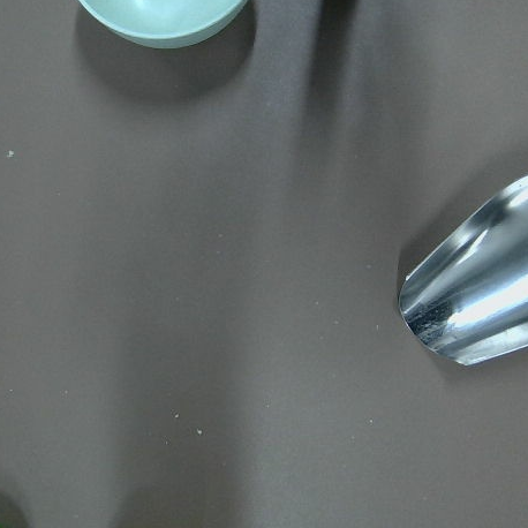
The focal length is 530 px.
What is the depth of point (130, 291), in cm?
38.6
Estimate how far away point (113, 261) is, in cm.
38.9
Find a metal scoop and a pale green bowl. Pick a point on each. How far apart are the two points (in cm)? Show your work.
Metal scoop: at (492, 292), depth ≈ 34.9 cm
Pale green bowl: at (155, 9), depth ≈ 38.9 cm
Offset in the image plane ≈ 30.3 cm
Depth offset = 38.9 - 34.9 = 4.0 cm
Distance = √(offset in the image plane² + depth offset²) = √(30.3² + 4.0²) = 30.6 cm
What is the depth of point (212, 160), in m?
0.386
